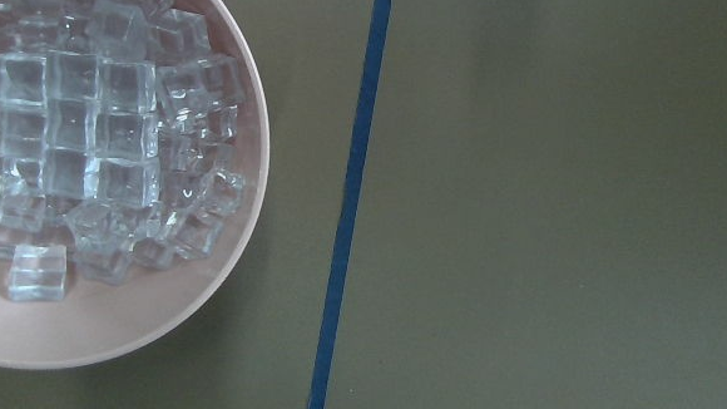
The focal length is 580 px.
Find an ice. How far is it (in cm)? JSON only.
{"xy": [38, 272], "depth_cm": 29.3}
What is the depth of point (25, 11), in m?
0.28
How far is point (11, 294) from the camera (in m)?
0.29
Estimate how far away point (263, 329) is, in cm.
35.5
